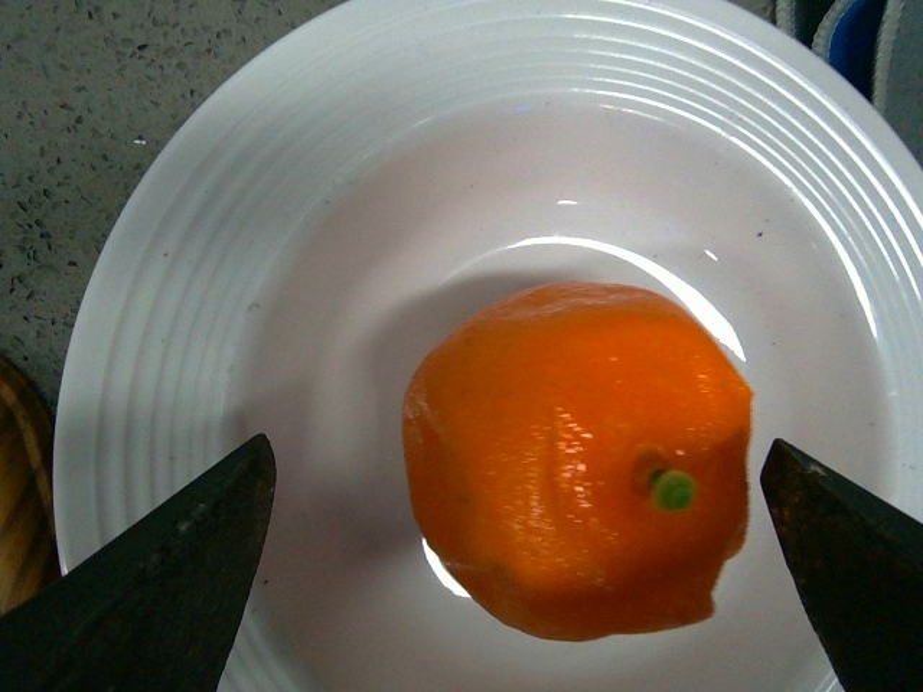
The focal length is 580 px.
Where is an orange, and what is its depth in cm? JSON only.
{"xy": [577, 462], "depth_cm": 8.8}
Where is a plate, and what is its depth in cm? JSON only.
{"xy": [189, 289], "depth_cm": 11.6}
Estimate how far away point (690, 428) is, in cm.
9.1
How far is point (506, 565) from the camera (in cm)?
8.8
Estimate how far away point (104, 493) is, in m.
0.108
